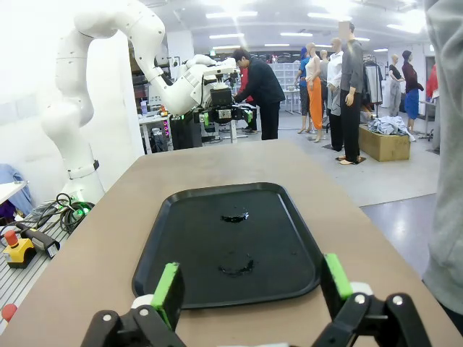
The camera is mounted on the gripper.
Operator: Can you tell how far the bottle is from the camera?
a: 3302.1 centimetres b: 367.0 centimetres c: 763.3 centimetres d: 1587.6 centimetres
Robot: b
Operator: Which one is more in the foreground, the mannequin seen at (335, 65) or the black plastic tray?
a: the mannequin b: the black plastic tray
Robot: b
